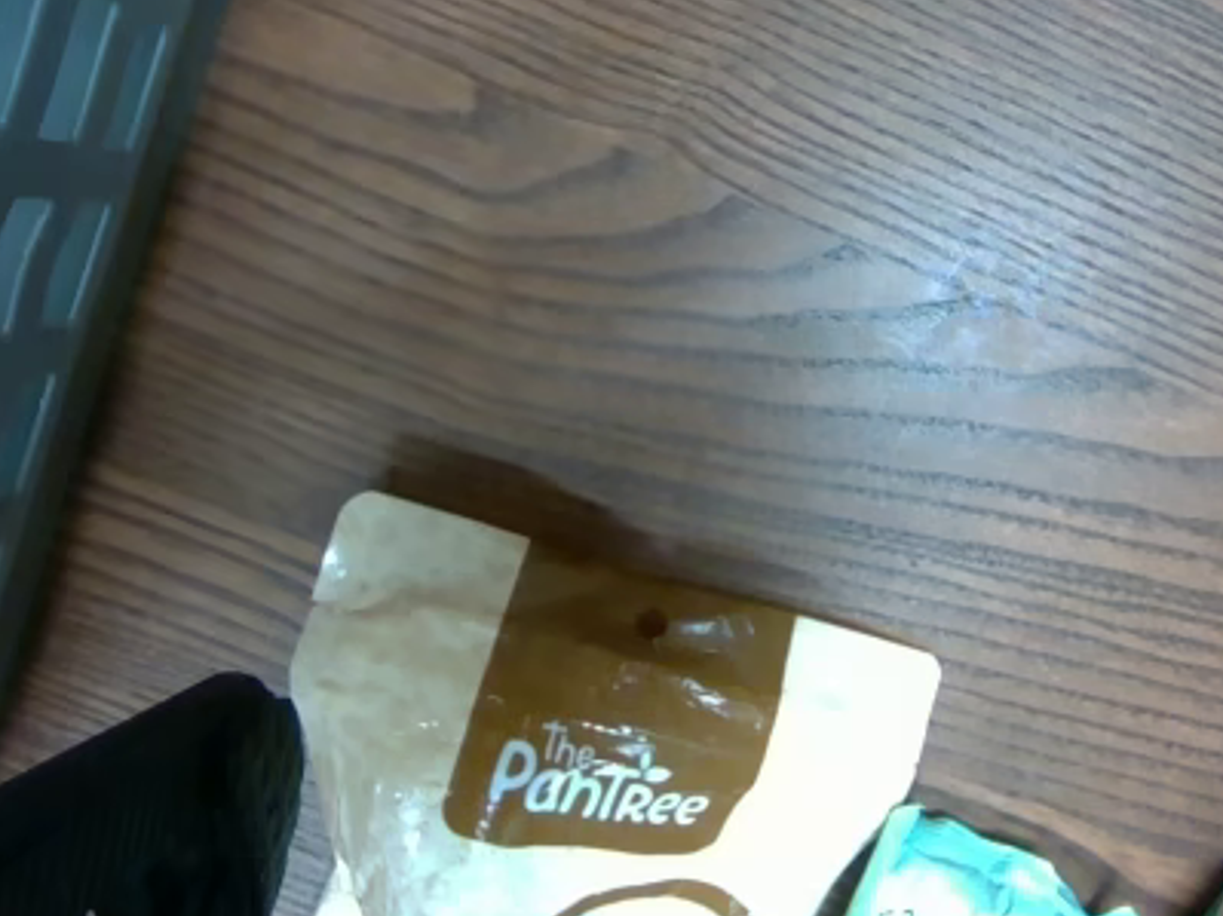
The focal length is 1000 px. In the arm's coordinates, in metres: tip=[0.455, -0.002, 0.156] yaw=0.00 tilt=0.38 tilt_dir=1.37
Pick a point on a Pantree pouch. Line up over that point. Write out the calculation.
Pantree pouch: at (614, 745)
Going straight down, the gripper lands at: (705, 463)
Error right in the picture ≈ -0.022 m
Error up in the picture ≈ -0.060 m
Picture right, in the arm's axes = (cos(yaw), sin(yaw)) = (cos(0.00), sin(0.00)) = (1.000, 0.000)
Picture up, in the arm's axes = (-sin(yaw), cos(yaw)) = (0.000, 1.000)
Move = error right * picture right + error up * picture up = -0.022 * (1.000, 0.000) + (-0.060) * (0.000, 1.000) = (-0.022, -0.060) m
New position = tip + move = (0.455, -0.002) + (-0.022, -0.060) = (0.433, -0.062) m
Distance to move = sqrt((-0.022)^2 + (-0.060)^2) = 0.064 m
Lined up before the move (within 0.02 m)? 0.064 >= 0.02, so no
